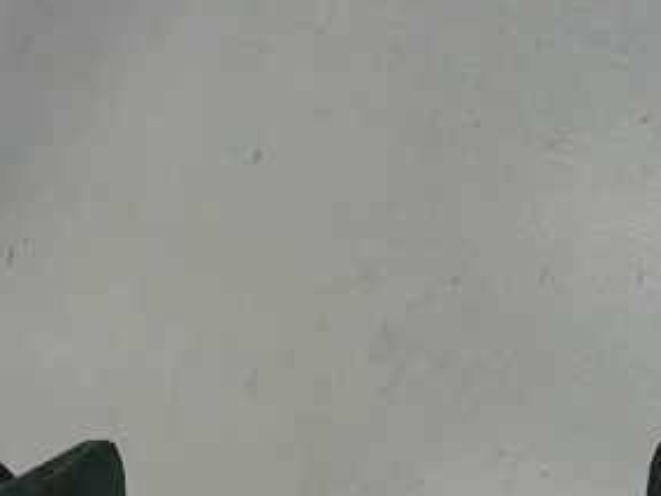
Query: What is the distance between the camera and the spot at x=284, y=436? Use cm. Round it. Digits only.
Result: 41
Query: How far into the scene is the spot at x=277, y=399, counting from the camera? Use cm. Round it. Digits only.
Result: 41
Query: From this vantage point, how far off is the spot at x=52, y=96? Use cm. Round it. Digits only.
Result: 57
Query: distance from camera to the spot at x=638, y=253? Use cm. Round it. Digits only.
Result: 32
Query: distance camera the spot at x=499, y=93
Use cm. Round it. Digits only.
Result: 37
